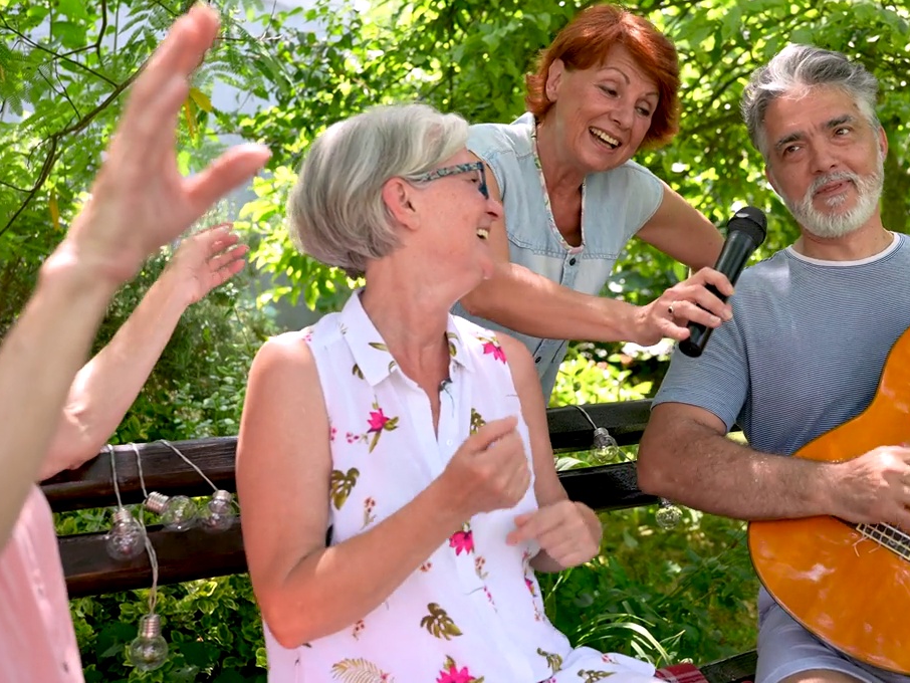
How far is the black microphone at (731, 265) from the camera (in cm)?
244.1
